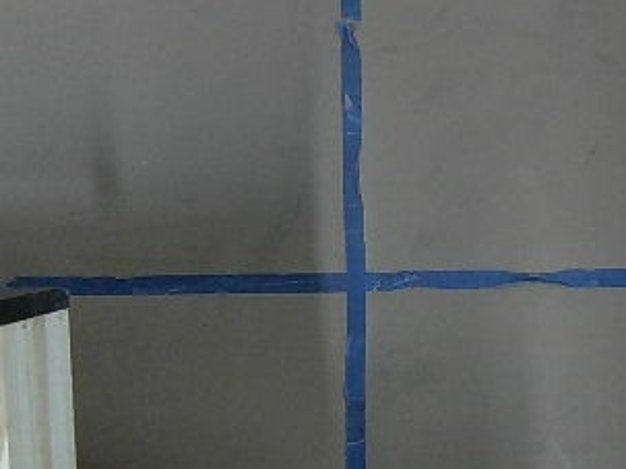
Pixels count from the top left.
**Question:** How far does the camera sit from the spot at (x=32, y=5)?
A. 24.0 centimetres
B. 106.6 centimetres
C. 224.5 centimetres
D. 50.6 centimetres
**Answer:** D

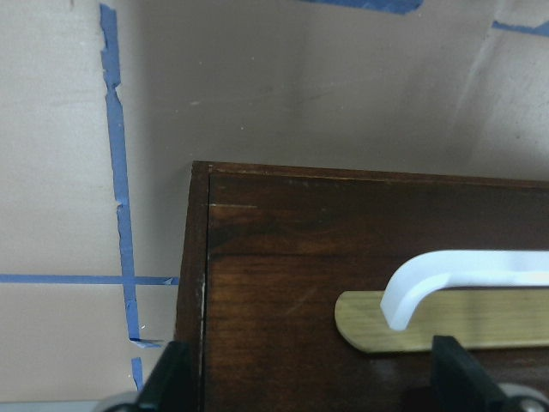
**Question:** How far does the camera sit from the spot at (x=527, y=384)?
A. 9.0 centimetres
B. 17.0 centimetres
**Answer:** B

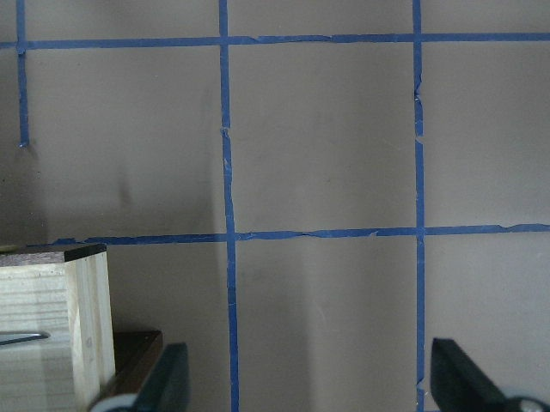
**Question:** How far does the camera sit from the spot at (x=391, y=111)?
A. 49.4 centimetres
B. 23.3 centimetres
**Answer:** A

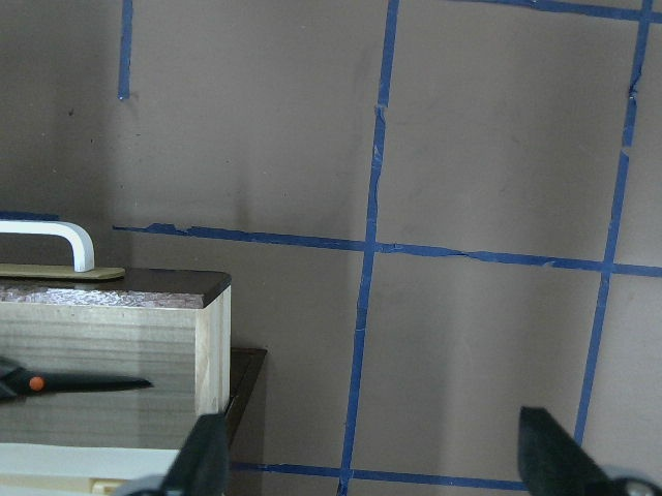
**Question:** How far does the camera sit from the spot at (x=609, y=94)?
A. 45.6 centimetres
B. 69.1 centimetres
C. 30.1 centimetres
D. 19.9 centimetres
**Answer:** A

